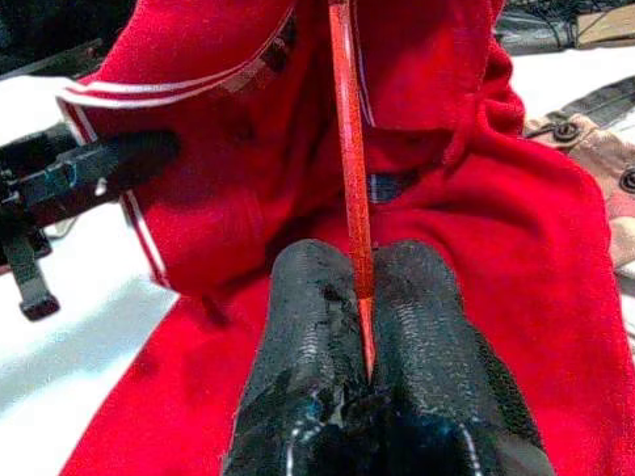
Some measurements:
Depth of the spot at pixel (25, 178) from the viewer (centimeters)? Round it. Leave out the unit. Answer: 22
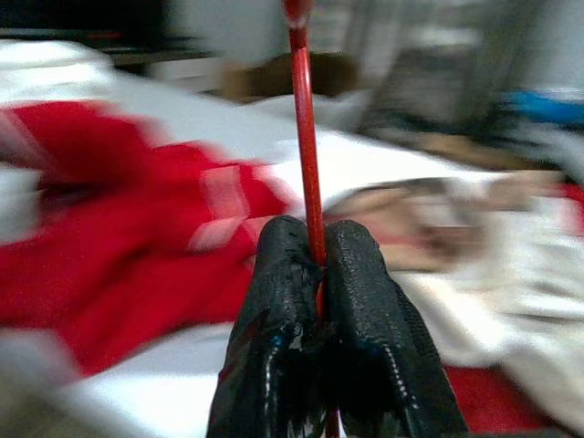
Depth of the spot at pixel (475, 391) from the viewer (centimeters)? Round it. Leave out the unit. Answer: 25
